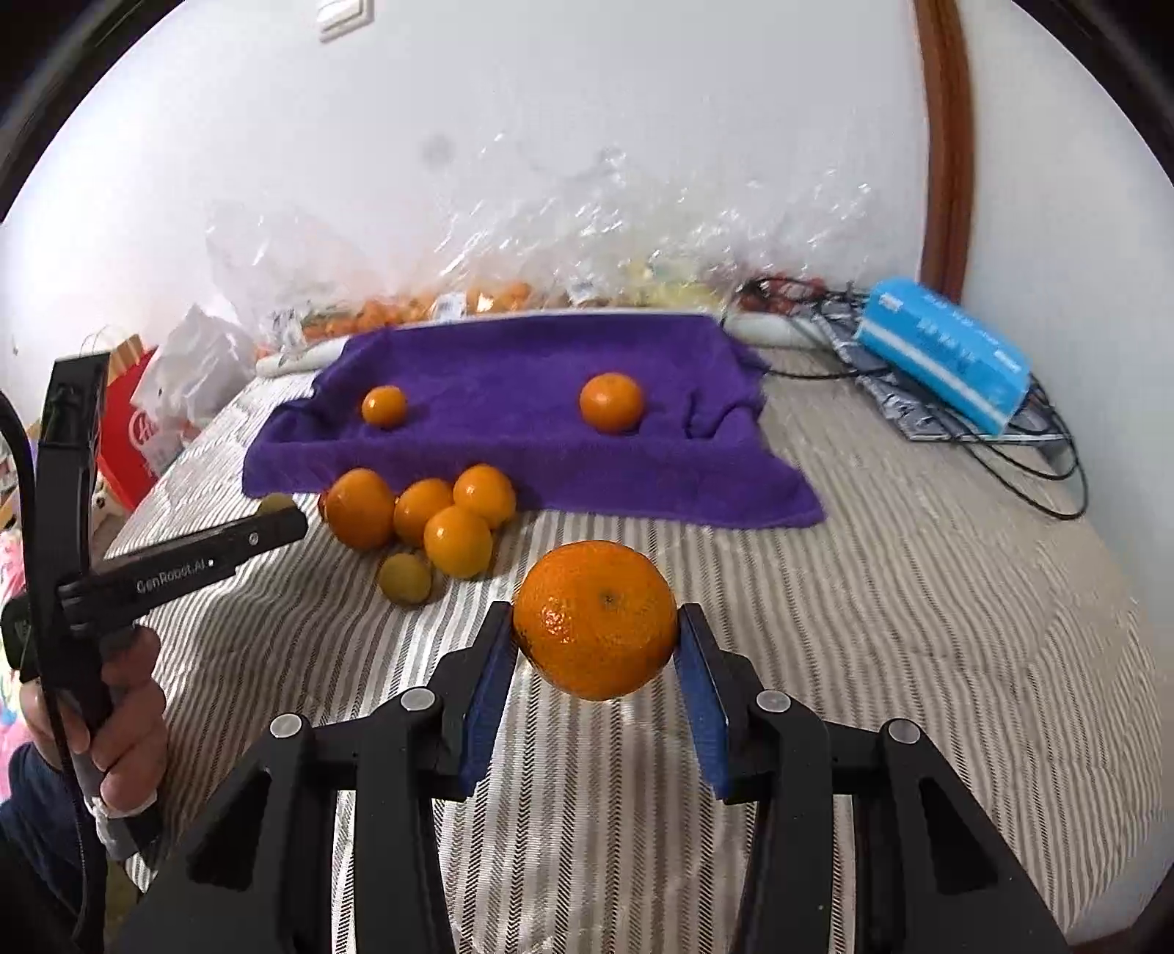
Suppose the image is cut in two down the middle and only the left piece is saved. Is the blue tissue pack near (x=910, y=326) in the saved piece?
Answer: no
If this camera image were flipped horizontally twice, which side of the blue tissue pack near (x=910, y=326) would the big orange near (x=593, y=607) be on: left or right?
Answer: left
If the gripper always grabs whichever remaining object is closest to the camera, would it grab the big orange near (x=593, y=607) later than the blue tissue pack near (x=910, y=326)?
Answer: no
